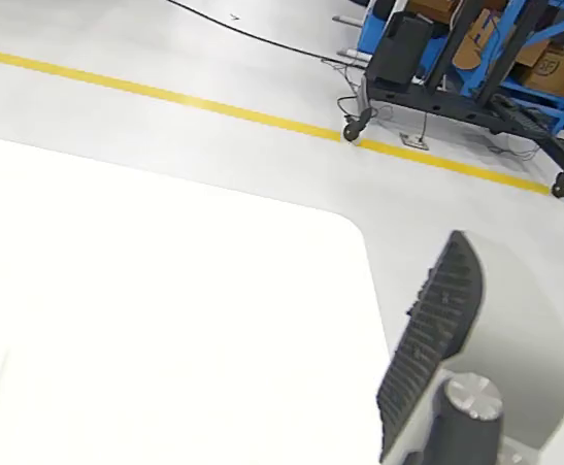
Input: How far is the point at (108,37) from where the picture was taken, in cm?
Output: Around 254.4 cm.
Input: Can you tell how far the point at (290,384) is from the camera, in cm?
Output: Around 35.4 cm.
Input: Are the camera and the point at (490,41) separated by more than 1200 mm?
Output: Yes.
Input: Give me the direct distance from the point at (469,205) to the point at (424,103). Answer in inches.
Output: Around 25.7 in.
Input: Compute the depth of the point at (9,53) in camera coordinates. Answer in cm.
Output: Around 213.8 cm.
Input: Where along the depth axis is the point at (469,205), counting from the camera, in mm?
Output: Around 2047 mm.
